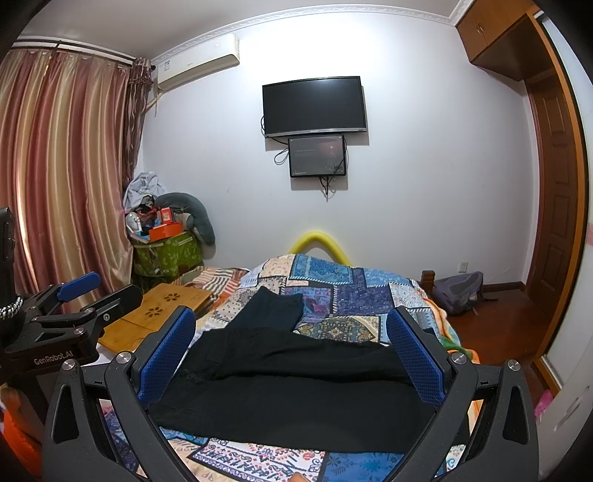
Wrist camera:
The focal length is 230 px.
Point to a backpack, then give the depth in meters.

[457, 291], 1.3 m

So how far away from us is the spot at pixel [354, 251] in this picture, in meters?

1.7

